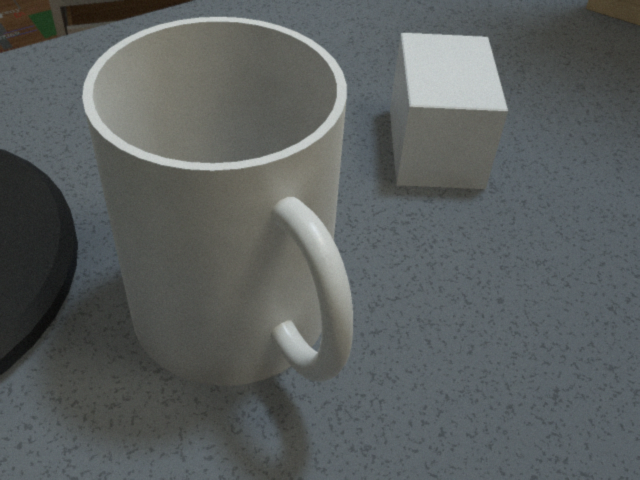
(1) Please tell me the depth of the mug @ (229,217) as seen from the camera. Measure in centimeters.
Solution: 22.1
(2) How much distance separates the camera from the block @ (445,111) in centimeters?
Solution: 33.9
(3) Depth of point (242,316) from the viewer in centimeters?
Solution: 25.7
(4) What is the range offset of point (564,419) behind point (310,172) in centimeters?
Solution: 5.9
(5) Depth comparison between point (332,210) and point (45,277): which is farther?
Solution: point (45,277)
